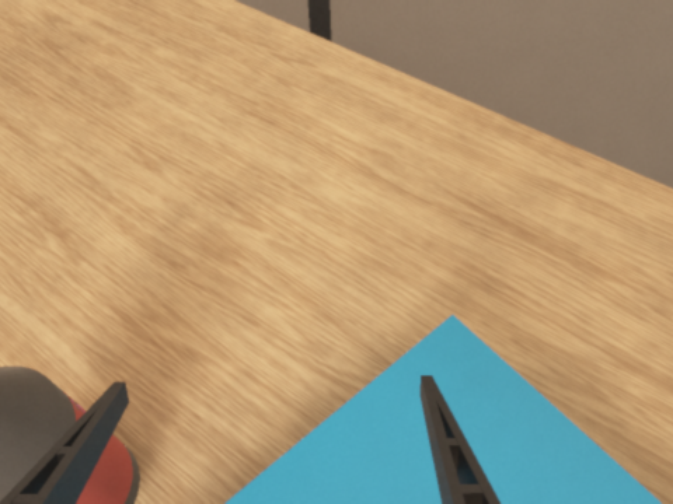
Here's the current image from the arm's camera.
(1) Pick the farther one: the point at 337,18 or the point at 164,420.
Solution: The point at 337,18 is the farther one.
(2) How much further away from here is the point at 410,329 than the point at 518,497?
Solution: The point at 410,329 sits 12.2 cm further back.
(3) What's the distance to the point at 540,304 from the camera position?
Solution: Approximately 41.9 cm.
